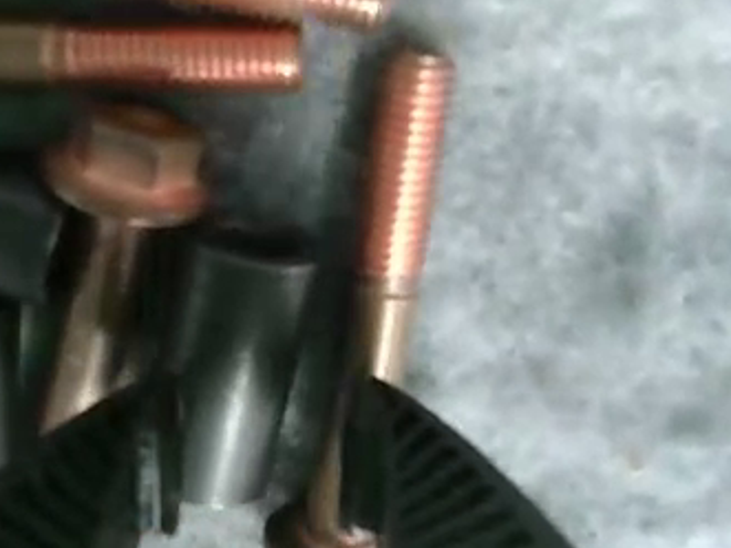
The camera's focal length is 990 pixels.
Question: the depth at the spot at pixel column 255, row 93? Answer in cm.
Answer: 12.0 cm

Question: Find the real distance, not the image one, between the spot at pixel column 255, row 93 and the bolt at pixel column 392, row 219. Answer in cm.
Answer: 2.3 cm

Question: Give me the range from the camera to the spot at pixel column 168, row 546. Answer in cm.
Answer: 14.3 cm

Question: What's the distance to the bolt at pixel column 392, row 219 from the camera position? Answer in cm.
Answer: 12.0 cm

